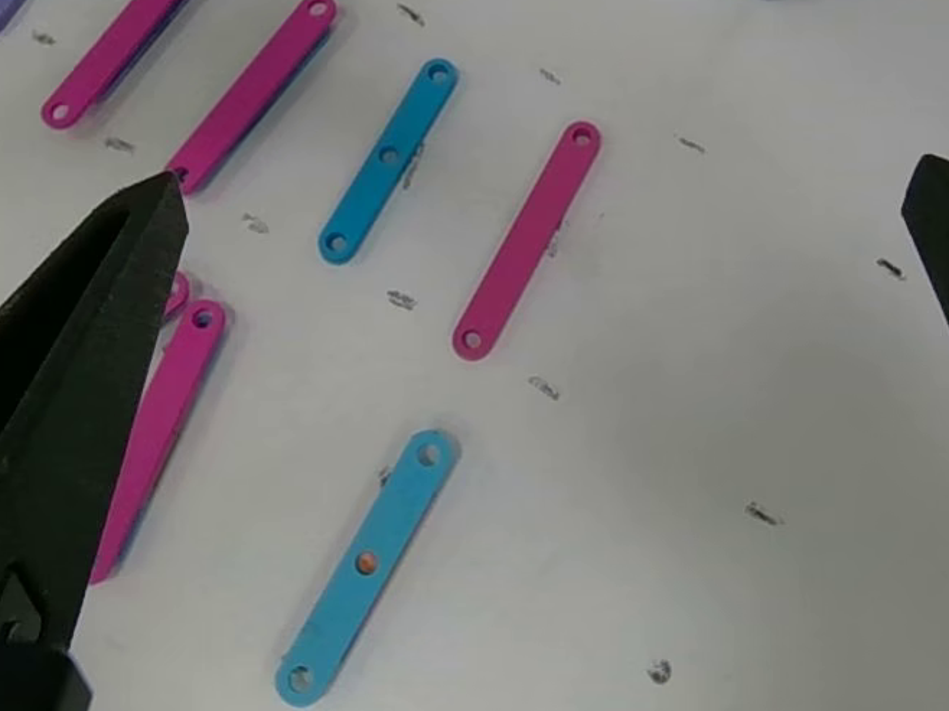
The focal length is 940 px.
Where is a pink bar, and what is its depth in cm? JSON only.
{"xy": [571, 160], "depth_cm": 44.8}
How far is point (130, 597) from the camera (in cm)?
39.5
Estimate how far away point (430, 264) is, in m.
0.441
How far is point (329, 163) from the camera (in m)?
0.465
